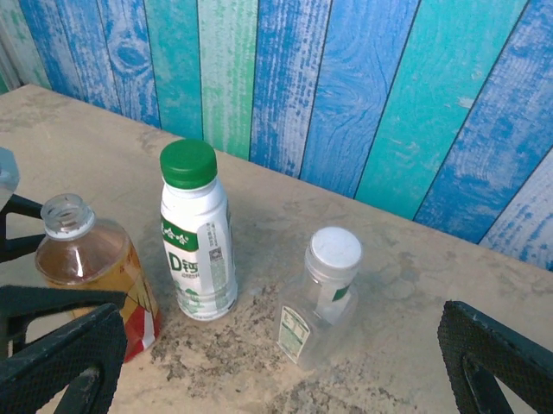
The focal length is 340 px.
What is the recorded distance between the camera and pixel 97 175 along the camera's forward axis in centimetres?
51.4

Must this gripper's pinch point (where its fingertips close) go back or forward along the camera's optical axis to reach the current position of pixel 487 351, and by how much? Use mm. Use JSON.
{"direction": "back", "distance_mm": 22}

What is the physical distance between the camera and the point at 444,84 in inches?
15.25

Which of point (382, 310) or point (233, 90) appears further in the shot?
point (233, 90)

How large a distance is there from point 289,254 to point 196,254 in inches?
7.17

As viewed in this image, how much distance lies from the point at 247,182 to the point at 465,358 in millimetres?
463

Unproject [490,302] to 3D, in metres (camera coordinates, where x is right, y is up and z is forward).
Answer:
(0.261, -0.119, 0.410)

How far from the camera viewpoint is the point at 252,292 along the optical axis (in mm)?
395

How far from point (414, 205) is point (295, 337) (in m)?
0.296

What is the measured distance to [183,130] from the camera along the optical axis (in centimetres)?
61.8

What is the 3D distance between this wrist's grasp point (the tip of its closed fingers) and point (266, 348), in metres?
0.280

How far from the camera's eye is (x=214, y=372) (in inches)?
12.97

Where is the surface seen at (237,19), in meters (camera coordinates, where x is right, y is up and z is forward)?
(-0.053, 0.249, 0.450)

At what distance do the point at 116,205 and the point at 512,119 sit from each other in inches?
20.12

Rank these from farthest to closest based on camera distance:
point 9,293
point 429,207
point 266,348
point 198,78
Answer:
point 198,78
point 429,207
point 266,348
point 9,293

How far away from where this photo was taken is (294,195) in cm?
51.8

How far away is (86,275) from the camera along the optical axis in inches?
9.31

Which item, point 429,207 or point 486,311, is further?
point 429,207

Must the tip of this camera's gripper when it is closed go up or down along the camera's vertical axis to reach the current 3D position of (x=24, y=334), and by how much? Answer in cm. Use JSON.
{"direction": "down", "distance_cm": 5.1}

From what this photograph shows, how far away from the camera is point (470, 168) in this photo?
1.419 ft

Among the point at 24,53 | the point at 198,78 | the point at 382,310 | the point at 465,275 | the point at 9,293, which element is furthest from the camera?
the point at 24,53

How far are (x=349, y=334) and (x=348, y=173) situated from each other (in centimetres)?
24.3

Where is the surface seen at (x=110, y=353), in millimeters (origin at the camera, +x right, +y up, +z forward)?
(-44, -39, 88)

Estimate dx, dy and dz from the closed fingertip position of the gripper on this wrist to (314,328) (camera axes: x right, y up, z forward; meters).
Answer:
(0.030, -0.068, 0.182)

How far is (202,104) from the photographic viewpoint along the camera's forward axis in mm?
564

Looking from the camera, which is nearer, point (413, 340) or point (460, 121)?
point (413, 340)

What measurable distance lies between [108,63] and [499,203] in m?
0.664
